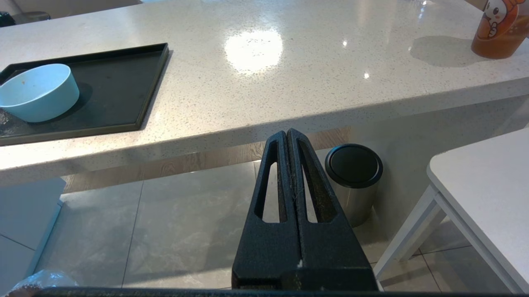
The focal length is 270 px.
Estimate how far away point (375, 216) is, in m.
1.138
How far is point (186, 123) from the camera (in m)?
0.409
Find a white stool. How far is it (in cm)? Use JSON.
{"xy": [478, 173], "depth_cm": 43.6}
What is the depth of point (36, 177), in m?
0.406
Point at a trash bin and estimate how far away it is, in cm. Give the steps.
Pixel: (353, 163)
Edge pixels: (343, 144), (371, 206)
Size in the image = √((371 - 343)² + (206 - 144)²) = 68 px
True size ≈ 26.4 cm
Distance = focal length · true size / size in the image = 270 · 26.4 / 68 = 104.8 cm
